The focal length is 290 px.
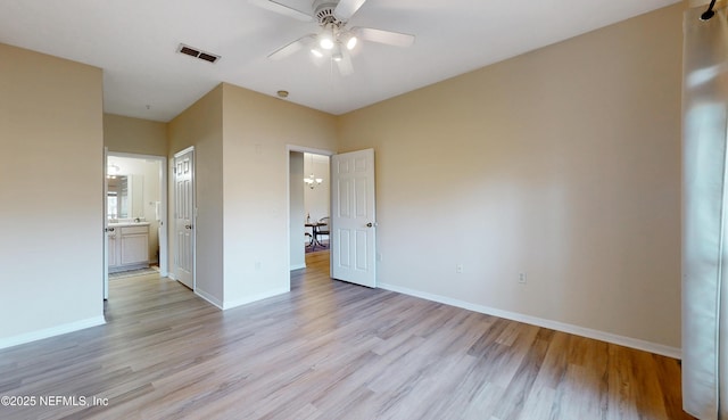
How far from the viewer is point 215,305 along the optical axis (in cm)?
361

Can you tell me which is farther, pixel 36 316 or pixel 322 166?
pixel 322 166

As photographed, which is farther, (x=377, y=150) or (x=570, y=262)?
(x=377, y=150)

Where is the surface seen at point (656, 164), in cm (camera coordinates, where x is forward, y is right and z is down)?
(233, 238, -37)

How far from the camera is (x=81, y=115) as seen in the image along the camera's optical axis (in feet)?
9.79

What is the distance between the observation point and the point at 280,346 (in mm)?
2559

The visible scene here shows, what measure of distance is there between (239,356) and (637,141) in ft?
12.4

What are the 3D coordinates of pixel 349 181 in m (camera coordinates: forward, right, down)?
(4.61, -0.23, -0.46)

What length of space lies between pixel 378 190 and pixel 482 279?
190cm

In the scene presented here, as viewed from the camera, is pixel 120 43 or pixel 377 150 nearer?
pixel 120 43

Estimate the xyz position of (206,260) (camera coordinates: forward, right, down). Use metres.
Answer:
(3.85, -2.12, 0.67)

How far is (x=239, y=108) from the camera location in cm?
364

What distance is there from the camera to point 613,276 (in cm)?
253

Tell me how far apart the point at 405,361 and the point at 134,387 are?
1.95 m

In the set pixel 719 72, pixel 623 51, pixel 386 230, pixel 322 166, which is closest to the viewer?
pixel 719 72

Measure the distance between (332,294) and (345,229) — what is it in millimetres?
1090

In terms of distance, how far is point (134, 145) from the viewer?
4.69 m

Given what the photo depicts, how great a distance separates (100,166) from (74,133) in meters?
0.37

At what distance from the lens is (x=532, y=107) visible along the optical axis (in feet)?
9.59

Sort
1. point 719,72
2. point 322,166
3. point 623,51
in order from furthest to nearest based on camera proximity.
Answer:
point 322,166 → point 623,51 → point 719,72

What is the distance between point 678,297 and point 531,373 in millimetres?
1352

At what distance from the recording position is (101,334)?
9.30 ft

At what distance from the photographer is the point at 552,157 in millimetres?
2816
